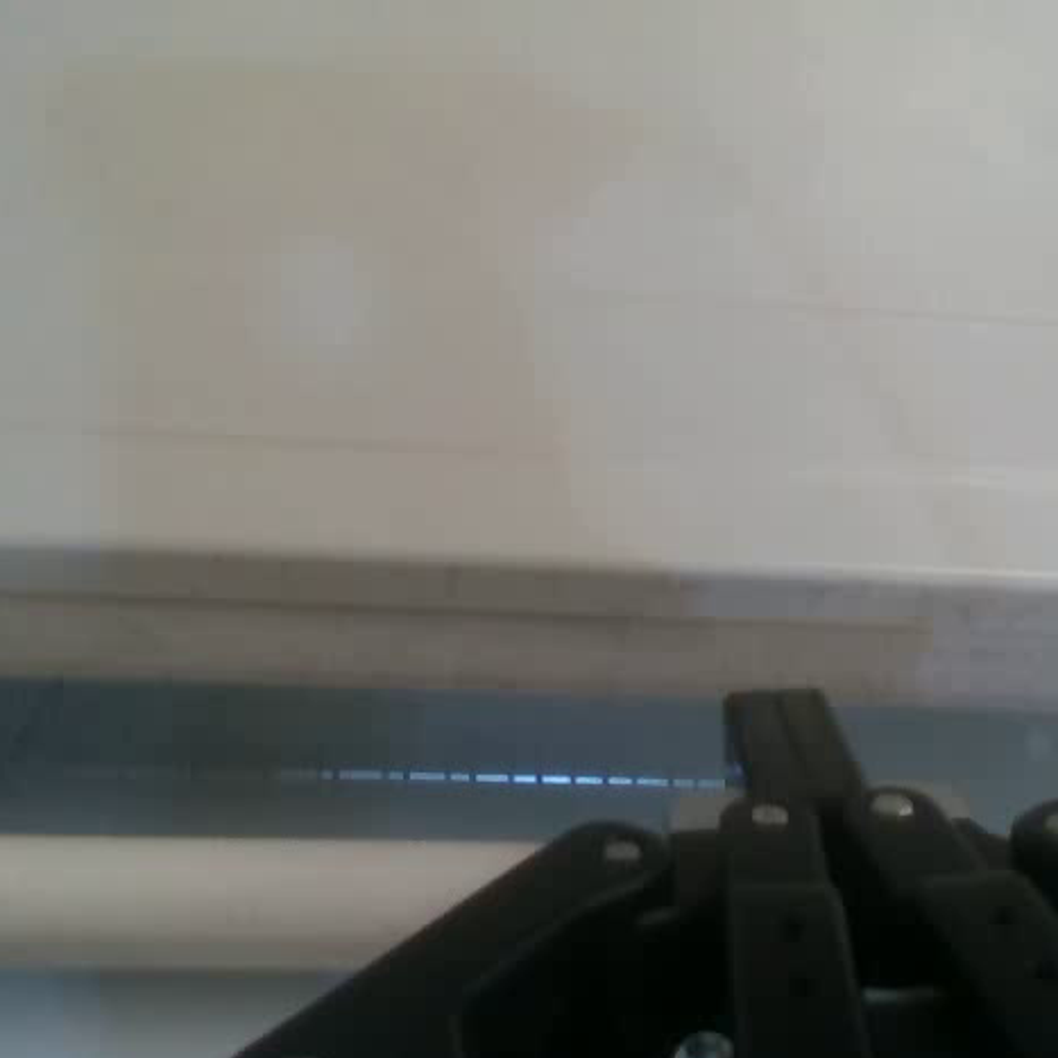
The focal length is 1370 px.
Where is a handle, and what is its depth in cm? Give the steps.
Position in the image: (84, 900)
Edge pixels: (171, 971), (173, 840)
Apparent size = sqrt((173 - 171)**2 + (971 - 840)**2) = 131 px
Physical size ~ 1.9 cm
Depth = focal length * physical size / apparent size = 1370 * 1.9 / 131 = 19.9 cm
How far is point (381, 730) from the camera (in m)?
0.507
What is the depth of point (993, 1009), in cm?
10.1
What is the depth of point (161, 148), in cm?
24.4
